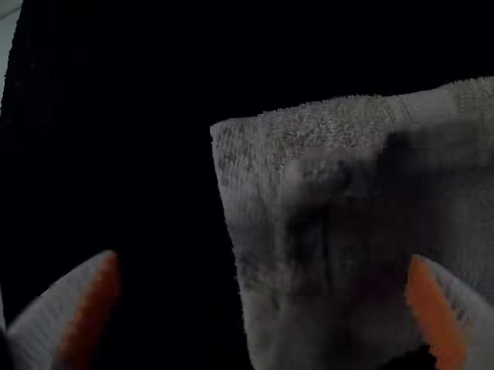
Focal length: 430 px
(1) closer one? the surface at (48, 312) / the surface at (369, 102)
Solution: surface at (48, 312)
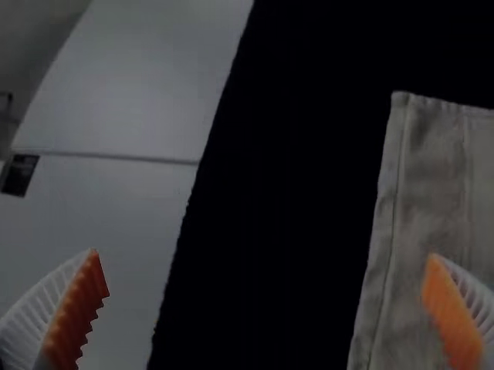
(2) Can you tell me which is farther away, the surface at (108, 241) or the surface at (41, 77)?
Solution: surface at (41, 77)
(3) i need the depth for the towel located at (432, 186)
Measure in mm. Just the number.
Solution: 269
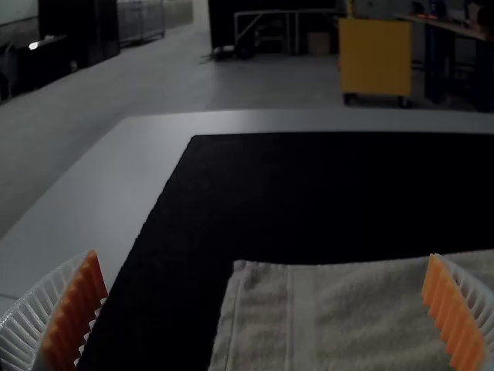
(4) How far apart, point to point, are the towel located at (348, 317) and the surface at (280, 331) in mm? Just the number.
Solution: 66
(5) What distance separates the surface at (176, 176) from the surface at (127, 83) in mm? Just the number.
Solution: 5250
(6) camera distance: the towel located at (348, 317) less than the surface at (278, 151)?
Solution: Yes
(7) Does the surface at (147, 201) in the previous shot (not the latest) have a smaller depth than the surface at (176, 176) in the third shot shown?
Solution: Yes
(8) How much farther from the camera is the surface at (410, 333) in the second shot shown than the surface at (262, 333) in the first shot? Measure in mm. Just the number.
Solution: 93
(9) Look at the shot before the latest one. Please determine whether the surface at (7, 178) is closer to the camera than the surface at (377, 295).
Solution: No
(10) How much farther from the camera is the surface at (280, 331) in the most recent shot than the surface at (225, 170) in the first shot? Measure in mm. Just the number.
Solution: 238
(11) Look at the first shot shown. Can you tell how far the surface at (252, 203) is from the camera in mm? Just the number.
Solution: 133
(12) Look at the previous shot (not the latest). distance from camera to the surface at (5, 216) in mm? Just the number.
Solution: 345
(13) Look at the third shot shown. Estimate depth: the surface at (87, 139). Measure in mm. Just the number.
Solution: 3497
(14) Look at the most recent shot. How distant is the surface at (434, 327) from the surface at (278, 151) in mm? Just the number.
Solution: 504
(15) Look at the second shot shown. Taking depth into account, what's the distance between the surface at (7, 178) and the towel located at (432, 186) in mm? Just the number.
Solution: 394
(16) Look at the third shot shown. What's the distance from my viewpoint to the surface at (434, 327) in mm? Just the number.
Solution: 355
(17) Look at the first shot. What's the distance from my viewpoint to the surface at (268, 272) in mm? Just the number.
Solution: 139
